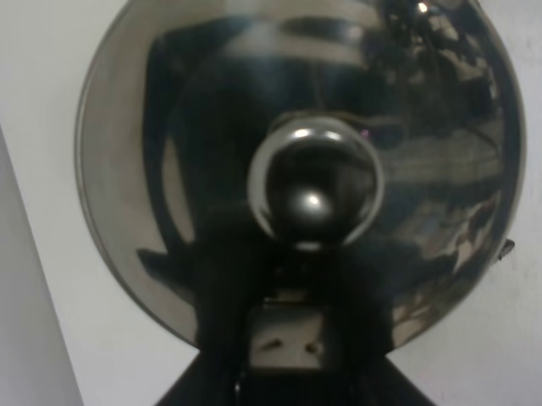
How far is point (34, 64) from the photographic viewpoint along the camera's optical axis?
0.977 ft

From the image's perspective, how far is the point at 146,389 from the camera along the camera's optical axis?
0.349 meters

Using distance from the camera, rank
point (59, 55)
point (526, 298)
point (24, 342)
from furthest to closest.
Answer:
point (24, 342), point (59, 55), point (526, 298)

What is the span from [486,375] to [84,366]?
28.6 centimetres

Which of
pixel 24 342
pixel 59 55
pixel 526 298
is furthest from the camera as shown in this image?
pixel 24 342

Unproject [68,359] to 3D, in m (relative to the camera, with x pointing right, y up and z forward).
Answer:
(-0.156, -0.115, 0.388)

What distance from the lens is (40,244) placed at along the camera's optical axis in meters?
0.357

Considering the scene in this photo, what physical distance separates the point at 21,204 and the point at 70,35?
13.4cm

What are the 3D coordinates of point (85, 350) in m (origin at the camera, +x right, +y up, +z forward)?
(-0.136, -0.104, 0.370)

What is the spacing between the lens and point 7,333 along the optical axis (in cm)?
41.3

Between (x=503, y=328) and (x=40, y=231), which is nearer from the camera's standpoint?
(x=503, y=328)

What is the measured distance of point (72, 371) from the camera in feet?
1.286

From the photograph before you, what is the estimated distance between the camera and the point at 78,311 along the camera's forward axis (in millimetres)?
358

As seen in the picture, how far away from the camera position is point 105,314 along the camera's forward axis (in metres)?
0.343

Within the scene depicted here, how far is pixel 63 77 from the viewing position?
0.952 ft

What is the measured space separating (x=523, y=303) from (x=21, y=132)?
11.69 inches

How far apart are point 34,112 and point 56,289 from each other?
0.126 meters

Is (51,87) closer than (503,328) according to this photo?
No

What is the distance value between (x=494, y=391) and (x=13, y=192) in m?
0.314

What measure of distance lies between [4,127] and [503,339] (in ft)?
1.022

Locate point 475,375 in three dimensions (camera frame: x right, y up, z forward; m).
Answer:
(0.082, -0.070, 0.214)

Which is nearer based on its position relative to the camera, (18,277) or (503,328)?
(503,328)

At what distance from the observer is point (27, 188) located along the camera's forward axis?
0.343 m
